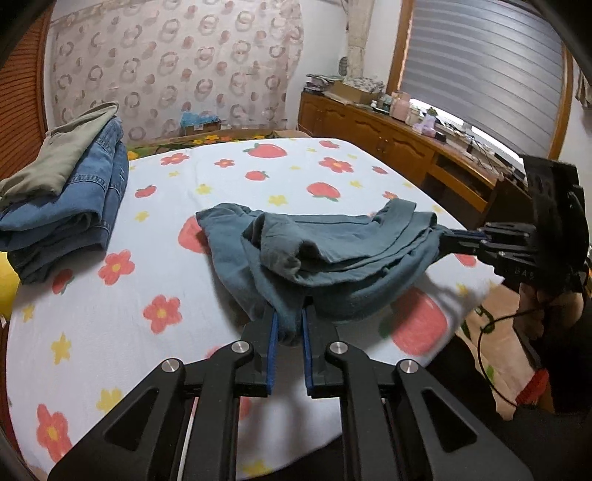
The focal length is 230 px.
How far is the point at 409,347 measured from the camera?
6.41 inches

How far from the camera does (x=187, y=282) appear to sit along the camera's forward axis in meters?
0.186

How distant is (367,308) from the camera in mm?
134

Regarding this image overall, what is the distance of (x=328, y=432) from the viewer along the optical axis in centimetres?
11.6

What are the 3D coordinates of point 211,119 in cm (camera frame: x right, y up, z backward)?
(-67.5, 109.6, -164.2)

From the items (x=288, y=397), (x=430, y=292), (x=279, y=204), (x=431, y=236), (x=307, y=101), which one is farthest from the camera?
(x=307, y=101)

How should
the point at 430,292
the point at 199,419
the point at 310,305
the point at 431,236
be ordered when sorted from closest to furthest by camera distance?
the point at 199,419 < the point at 310,305 < the point at 431,236 < the point at 430,292

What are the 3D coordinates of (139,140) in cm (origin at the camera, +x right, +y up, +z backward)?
(-132.4, 95.1, -152.1)

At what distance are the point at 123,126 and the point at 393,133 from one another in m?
2.122

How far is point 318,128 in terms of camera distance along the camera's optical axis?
6.277 ft

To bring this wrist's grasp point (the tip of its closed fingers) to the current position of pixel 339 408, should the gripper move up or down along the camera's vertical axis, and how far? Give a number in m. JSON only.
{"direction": "down", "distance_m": 0.074}

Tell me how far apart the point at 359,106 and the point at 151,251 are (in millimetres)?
1857

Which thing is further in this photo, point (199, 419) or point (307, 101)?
point (307, 101)

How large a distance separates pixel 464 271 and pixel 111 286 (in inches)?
15.95

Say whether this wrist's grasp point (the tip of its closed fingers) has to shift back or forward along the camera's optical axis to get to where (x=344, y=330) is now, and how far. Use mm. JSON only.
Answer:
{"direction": "forward", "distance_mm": 40}

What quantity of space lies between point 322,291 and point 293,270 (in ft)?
0.090

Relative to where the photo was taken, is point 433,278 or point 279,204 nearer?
point 433,278

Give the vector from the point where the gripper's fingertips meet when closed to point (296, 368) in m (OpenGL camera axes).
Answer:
(0.004, -0.049, -0.016)

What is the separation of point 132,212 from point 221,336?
0.205 metres

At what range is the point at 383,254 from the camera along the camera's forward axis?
0.471 ft

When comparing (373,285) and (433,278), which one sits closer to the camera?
(373,285)

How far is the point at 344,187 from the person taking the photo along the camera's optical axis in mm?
342

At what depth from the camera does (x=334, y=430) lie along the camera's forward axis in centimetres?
11.7

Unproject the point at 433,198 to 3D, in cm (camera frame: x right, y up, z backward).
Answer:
(99.8, 35.9, -136.4)

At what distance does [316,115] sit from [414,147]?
1.056 m

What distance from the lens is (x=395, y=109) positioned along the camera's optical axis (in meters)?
1.418

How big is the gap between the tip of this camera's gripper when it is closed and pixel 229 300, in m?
0.071
